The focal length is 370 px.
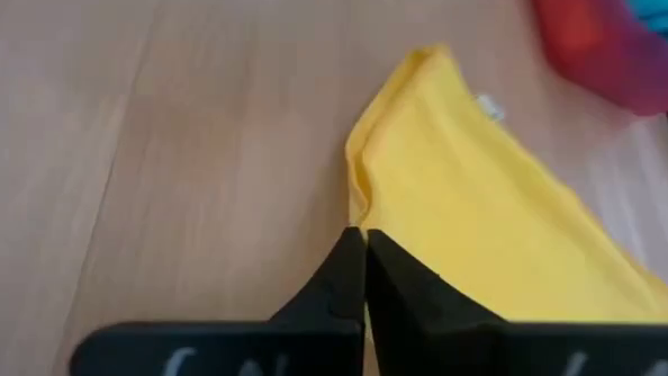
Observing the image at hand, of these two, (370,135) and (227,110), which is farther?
(370,135)

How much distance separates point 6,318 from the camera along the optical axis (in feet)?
0.35

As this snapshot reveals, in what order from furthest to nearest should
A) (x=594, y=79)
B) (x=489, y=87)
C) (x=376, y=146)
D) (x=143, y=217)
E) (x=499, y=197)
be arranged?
(x=594, y=79) → (x=489, y=87) → (x=499, y=197) → (x=376, y=146) → (x=143, y=217)

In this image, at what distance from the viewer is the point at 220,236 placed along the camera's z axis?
0.14 metres

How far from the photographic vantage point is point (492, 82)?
0.890 feet

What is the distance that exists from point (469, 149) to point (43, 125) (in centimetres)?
21.0

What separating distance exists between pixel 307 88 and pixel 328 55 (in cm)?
2.8

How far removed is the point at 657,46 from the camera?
291 mm

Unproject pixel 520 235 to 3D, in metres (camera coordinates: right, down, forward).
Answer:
(0.115, 0.029, 0.223)

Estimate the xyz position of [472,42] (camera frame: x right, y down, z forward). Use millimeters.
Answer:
(106, -111, 277)

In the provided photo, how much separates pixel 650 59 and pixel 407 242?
0.30 meters

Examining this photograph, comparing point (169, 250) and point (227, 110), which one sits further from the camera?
point (227, 110)

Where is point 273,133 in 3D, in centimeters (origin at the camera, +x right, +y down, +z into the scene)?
(-2.8, -2.5, 17.1)

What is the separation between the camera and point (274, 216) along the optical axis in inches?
6.20

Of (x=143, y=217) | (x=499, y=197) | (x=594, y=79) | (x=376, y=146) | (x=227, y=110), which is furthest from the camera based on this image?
(x=594, y=79)

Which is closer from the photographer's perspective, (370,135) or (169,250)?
(169,250)

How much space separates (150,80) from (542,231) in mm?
239

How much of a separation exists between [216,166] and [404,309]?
0.372ft

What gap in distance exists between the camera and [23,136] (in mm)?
125

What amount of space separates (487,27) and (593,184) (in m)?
0.15

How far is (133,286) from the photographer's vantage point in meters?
0.12

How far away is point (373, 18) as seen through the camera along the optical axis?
232mm

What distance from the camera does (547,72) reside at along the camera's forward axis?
318mm
